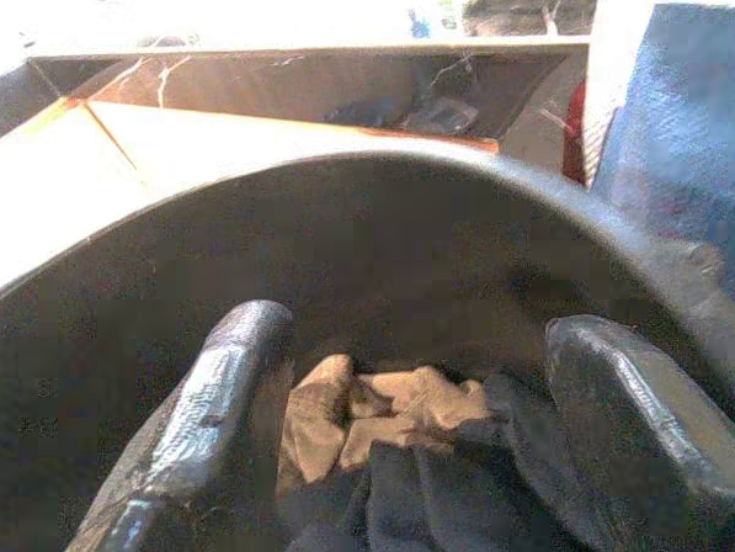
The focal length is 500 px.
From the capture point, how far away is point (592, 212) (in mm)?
127

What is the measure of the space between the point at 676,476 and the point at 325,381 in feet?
0.80

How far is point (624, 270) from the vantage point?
115 mm

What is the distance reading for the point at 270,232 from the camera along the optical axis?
241mm

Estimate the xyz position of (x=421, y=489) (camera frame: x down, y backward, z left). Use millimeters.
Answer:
(87, -200, -22)

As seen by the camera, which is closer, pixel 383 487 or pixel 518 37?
pixel 383 487

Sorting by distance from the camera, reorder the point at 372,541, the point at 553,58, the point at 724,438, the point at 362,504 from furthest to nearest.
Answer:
the point at 553,58, the point at 362,504, the point at 372,541, the point at 724,438

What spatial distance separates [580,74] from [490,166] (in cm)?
27.5

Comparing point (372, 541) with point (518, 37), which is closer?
point (372, 541)

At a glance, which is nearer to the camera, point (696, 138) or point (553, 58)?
point (696, 138)

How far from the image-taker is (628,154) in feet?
1.04

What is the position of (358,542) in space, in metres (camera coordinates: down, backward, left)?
(0.106, -0.196, 0.003)

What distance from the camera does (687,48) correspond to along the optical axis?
235mm

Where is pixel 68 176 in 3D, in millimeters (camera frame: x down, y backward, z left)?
(-202, -1022, 609)

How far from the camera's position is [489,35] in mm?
405

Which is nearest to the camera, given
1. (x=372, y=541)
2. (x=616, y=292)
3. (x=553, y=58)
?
(x=616, y=292)

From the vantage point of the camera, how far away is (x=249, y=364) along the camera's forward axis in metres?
0.07

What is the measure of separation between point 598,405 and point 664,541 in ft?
0.07

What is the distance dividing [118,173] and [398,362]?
1.00m

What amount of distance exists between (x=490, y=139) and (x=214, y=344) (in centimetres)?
43.1

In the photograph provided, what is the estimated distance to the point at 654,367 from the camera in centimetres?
7.2

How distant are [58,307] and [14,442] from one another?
68 millimetres

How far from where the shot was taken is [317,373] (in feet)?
0.98
